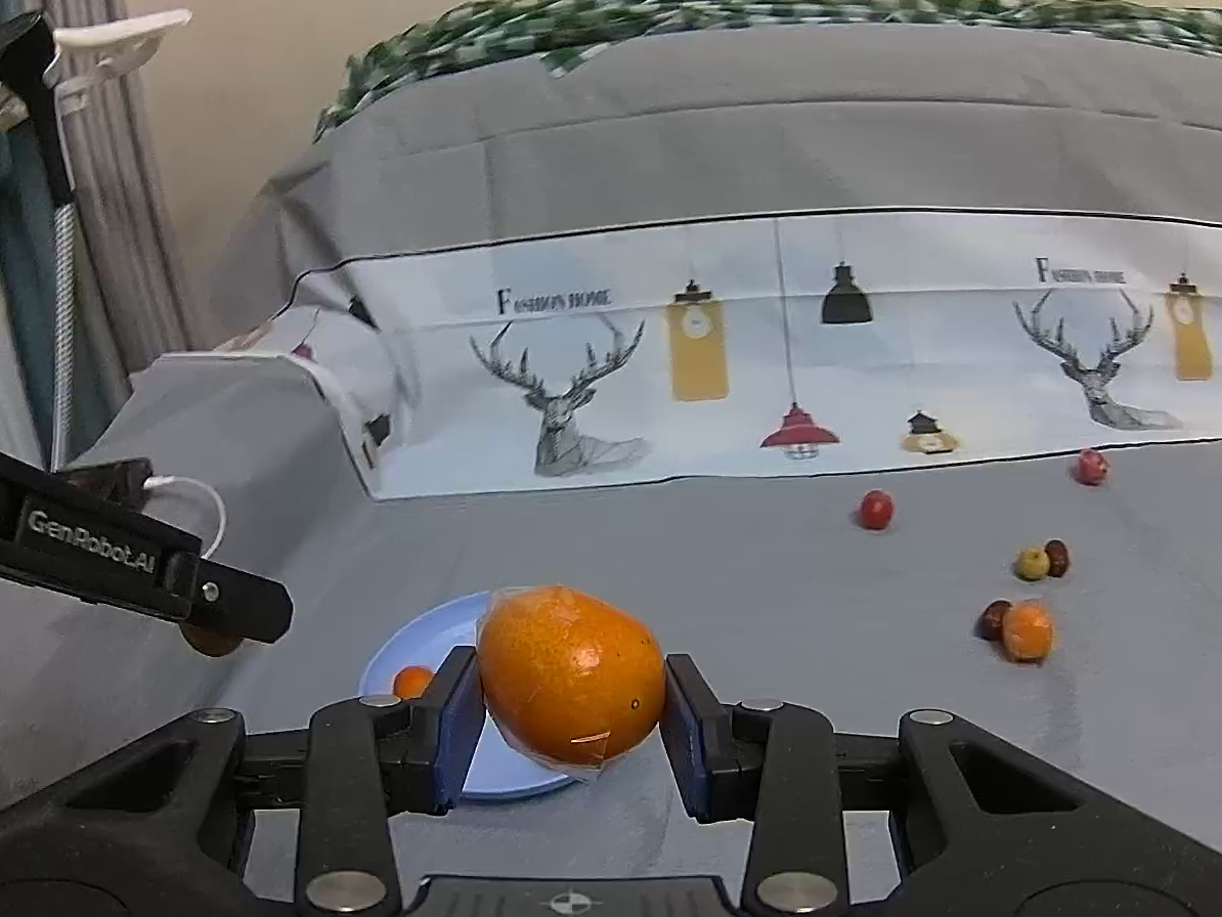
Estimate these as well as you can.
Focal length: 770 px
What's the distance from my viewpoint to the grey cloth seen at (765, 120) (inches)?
28.9 inches
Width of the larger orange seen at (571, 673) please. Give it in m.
0.035 meters
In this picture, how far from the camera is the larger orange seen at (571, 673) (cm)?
12.3 centimeters
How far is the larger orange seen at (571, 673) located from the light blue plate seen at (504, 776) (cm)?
33.9 centimeters
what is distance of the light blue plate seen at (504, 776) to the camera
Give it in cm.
43.0 centimeters
